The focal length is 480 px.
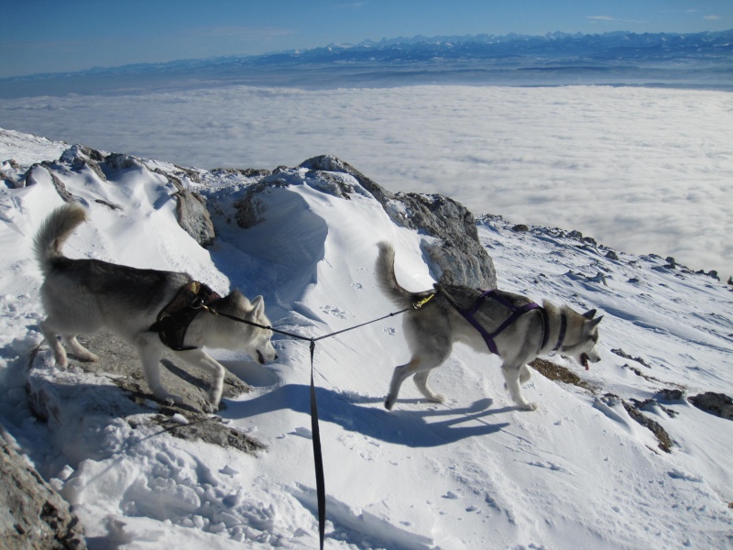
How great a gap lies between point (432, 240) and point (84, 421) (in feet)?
30.0

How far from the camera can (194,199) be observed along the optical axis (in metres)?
10.7

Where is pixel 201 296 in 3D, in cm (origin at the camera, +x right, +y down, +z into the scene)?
(-163, 21, 471)

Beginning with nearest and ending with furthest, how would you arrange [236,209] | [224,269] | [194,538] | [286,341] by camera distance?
[194,538] → [286,341] → [224,269] → [236,209]

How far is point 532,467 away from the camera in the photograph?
5.46 metres

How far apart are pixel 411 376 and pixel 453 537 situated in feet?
10.3

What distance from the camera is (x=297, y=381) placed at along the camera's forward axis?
5629mm

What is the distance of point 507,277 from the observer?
24703mm

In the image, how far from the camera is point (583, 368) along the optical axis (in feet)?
34.9

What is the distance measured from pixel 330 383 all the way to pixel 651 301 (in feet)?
101

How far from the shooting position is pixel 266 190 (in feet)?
37.5

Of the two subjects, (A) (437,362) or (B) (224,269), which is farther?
(B) (224,269)

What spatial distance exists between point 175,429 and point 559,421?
4.97 m

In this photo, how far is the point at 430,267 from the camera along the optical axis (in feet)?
36.7

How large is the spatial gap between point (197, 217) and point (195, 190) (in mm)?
2780

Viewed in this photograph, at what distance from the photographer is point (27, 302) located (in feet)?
18.7

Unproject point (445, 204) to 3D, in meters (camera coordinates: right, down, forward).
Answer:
(2.30, -2.04, 13.92)

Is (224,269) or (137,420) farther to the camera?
(224,269)

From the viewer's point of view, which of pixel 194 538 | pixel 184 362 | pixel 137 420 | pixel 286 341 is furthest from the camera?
pixel 286 341

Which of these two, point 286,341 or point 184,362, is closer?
point 184,362

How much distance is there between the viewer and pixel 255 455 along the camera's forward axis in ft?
13.6

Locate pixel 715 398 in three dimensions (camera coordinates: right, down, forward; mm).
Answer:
(7673, 2712, 10539)

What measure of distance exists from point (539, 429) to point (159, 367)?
4712 mm
